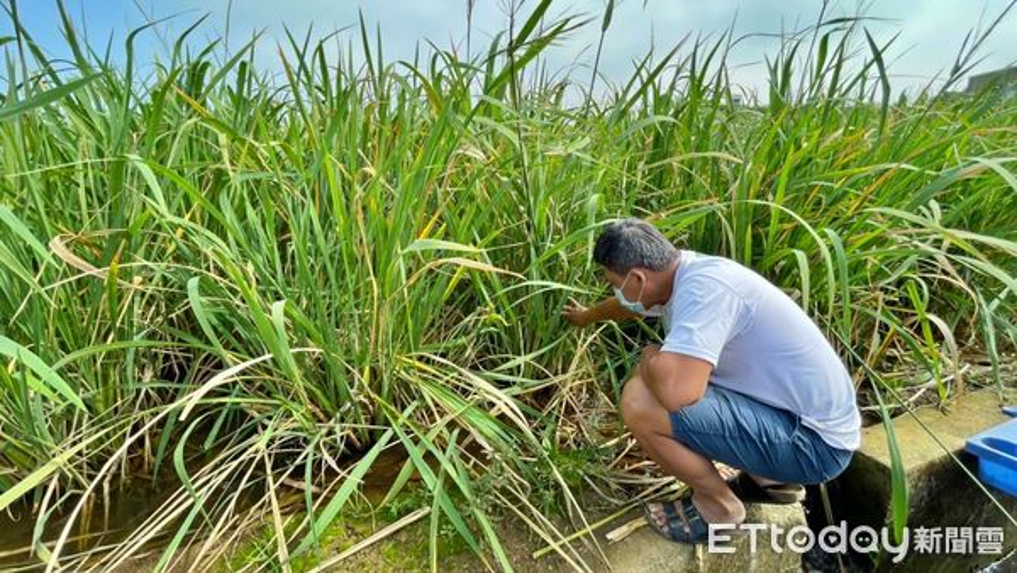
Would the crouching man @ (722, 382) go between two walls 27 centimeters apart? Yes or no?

No.

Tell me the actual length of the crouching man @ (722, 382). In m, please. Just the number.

0.950

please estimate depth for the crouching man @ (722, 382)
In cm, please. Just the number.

209.8

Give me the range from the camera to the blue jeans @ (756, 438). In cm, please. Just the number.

196.0

